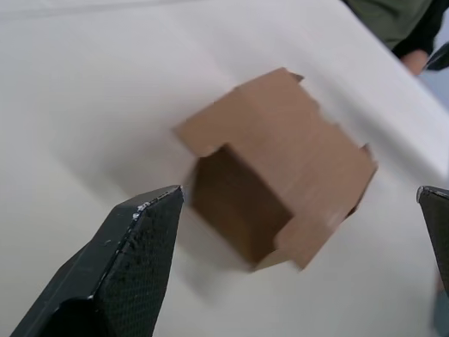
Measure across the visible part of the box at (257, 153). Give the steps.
Actual span ≈ 10.0 cm
Opposite edges: (211, 105), (332, 232)
Apparent span = √((332 - 211)² + (232 - 105)²) = 175 px
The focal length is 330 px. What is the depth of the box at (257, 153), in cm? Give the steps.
Distance from the camera = focal length · actual span / apparent span = 330 · 10.0 / 175 = 18.9 cm
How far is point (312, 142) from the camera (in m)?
0.225
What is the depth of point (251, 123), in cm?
20.0
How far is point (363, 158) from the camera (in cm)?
25.0
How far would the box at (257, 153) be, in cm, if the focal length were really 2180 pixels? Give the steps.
Distance from the camera = focal length · actual span / apparent span = 2180 · 10.0 / 175 = 124.6 cm
